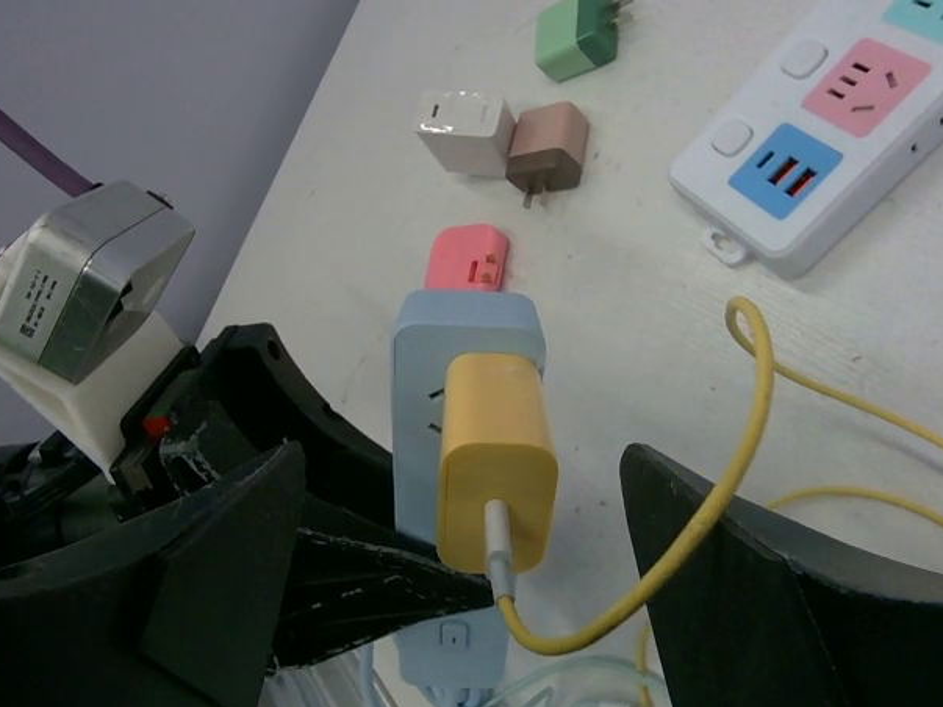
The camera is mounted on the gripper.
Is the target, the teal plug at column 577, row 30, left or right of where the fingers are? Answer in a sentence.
It's right for the teal plug at column 577, row 30.

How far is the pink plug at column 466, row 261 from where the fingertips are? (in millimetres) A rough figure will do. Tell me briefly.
Approximately 264 mm.

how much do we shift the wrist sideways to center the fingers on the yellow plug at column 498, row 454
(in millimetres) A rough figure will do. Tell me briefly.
Just about 8 mm to the right.

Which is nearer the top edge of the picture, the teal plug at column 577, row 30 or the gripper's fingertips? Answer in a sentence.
The teal plug at column 577, row 30 is nearer the top of the picture than the gripper's fingertips.

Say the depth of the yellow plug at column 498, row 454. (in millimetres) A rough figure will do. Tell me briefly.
Looks like 136 mm.

